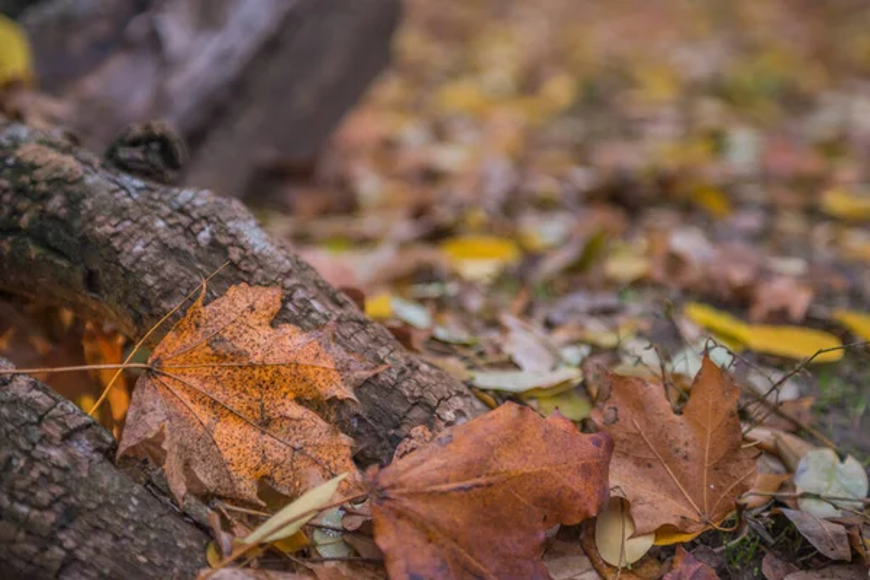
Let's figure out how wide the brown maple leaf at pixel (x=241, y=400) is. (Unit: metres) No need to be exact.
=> Roughly 0.10 m.
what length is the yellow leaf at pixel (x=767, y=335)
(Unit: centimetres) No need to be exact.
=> 9 cm end to end.
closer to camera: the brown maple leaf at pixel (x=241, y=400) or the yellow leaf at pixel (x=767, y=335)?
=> The brown maple leaf, by the look of it.
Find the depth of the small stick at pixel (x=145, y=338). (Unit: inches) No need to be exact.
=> The camera is 18 in from the small stick at pixel (x=145, y=338).
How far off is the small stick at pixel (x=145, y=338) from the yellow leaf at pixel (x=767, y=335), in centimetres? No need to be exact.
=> Best guess: 35 cm.
